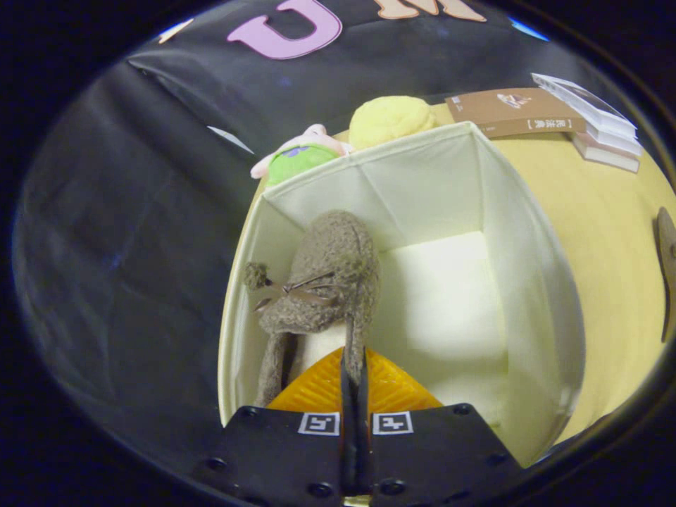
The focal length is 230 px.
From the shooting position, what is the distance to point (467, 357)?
0.190 metres

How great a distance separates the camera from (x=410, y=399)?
0.077m

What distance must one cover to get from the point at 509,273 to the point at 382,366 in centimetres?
13.0

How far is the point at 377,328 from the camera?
26.1 centimetres

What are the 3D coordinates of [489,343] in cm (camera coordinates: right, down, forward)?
(15.4, 10.6, 18.2)

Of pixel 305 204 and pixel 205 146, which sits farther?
pixel 205 146

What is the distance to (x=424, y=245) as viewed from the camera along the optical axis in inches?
10.11

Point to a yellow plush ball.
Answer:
(391, 119)

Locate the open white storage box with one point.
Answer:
(527,253)

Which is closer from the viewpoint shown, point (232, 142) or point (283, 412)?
point (283, 412)

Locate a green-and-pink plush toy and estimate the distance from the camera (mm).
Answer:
(300,156), 368 mm

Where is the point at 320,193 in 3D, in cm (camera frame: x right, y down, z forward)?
(-1.7, -6.2, 20.5)

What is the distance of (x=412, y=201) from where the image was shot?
0.199 meters

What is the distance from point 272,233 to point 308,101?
0.660 metres

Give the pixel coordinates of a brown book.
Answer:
(511, 112)

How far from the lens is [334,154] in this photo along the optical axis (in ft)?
1.266

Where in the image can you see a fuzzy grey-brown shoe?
(329, 279)

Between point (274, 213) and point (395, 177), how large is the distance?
0.394 feet

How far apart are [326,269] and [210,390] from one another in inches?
20.86

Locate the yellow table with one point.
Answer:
[604,211]

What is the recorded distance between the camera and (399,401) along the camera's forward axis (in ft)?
0.251

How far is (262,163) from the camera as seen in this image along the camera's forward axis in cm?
43.8

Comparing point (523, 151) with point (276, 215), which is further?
point (523, 151)
